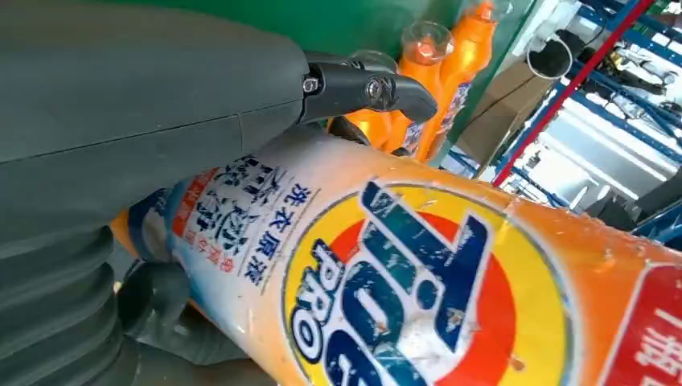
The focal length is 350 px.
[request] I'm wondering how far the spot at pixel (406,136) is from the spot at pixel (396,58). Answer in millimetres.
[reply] 103 mm.
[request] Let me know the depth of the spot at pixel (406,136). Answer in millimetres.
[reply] 478 mm.
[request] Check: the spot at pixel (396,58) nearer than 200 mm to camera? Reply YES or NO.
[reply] NO.
